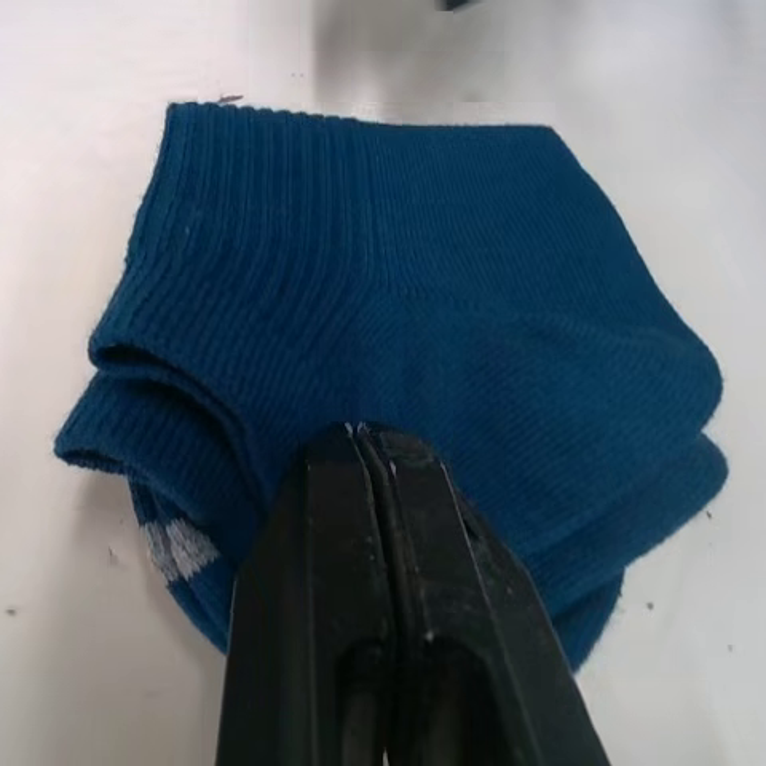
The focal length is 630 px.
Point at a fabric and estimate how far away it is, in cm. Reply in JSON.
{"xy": [444, 286], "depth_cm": 11.2}
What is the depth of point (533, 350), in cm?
10.3
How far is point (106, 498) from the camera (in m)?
0.099
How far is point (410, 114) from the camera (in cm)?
14.9
